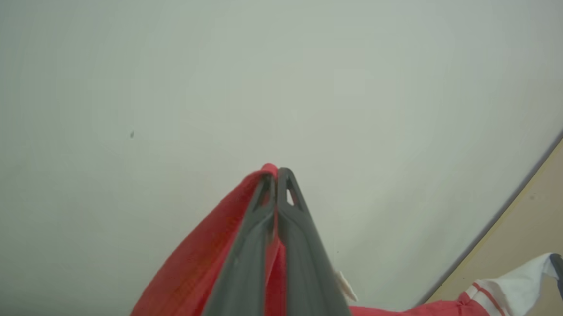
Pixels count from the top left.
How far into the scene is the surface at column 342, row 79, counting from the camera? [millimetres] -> 467
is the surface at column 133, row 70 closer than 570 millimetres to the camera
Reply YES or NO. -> YES
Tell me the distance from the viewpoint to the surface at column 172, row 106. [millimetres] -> 327
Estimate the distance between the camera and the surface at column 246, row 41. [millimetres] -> 348
